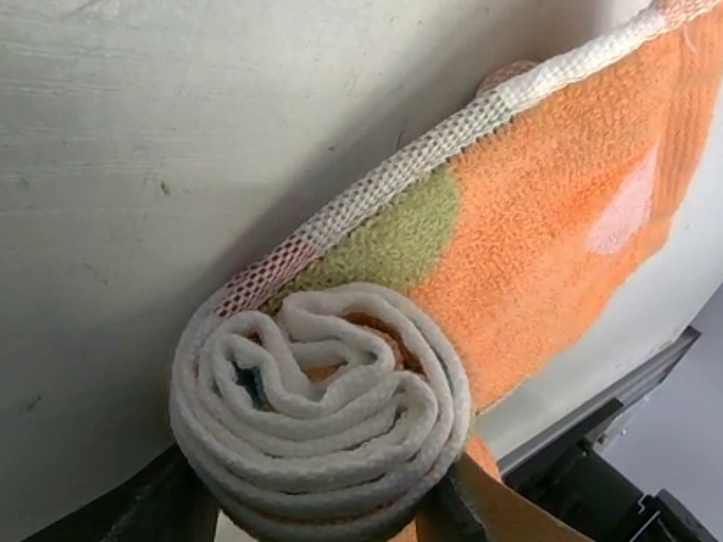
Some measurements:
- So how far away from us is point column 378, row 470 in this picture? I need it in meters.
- Approximately 0.102 m.
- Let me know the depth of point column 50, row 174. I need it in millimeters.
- Maybe 83 mm.
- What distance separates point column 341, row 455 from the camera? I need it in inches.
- I'd say 4.0 in.
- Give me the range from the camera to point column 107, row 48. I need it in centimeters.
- Roughly 7.9 cm.
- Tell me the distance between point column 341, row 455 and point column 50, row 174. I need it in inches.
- Best guess: 2.2 in.
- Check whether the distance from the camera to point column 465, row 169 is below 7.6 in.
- Yes.
